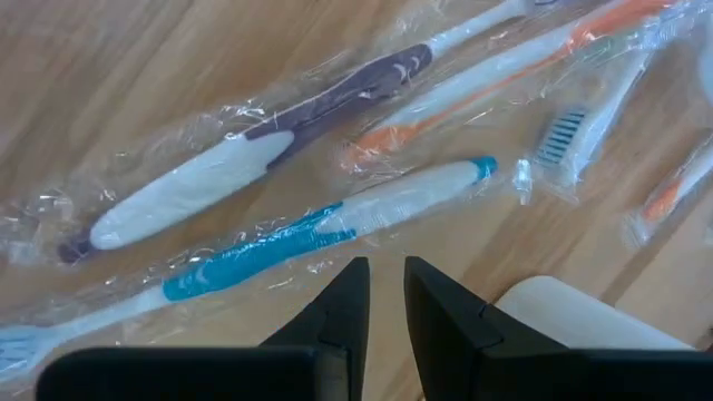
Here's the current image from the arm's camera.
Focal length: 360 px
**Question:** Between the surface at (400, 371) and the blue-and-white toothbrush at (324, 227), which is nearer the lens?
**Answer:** The blue-and-white toothbrush at (324, 227)

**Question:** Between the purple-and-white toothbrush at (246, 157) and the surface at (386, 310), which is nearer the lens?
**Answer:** The purple-and-white toothbrush at (246, 157)

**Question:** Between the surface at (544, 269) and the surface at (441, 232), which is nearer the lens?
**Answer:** The surface at (441, 232)

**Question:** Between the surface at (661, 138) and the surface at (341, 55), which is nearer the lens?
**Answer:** The surface at (341, 55)

